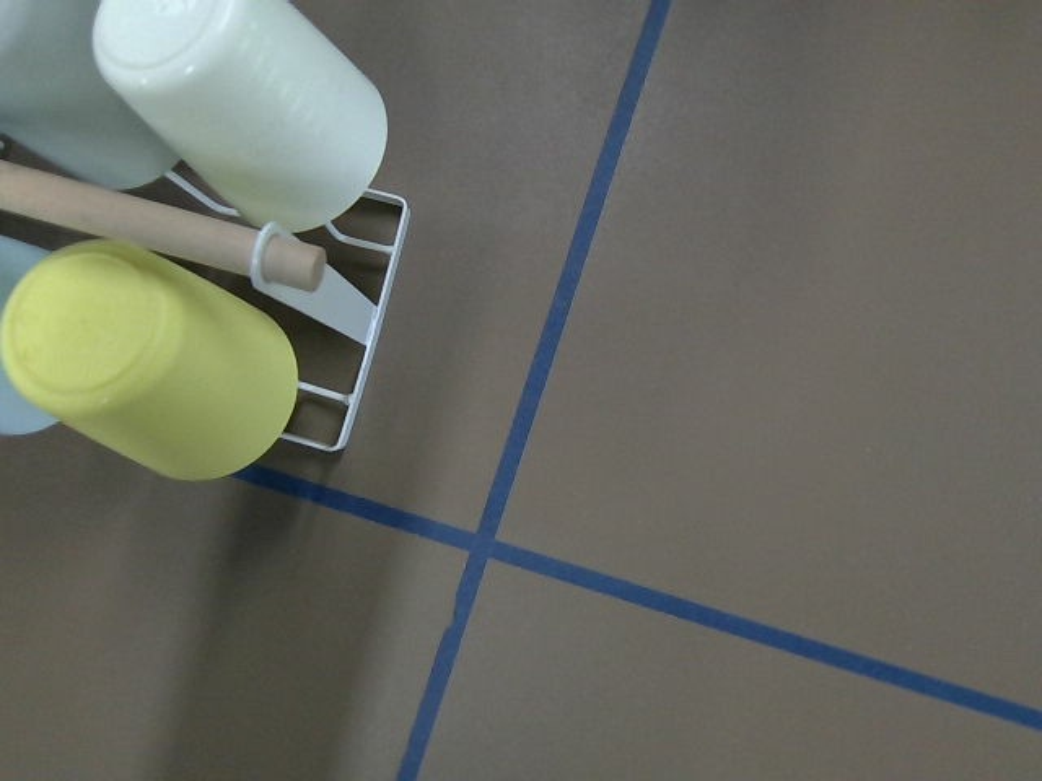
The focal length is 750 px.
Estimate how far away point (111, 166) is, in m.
0.29
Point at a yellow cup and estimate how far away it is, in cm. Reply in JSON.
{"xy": [132, 349], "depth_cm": 22.0}
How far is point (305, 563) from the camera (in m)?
0.38
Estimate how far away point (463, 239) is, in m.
0.39
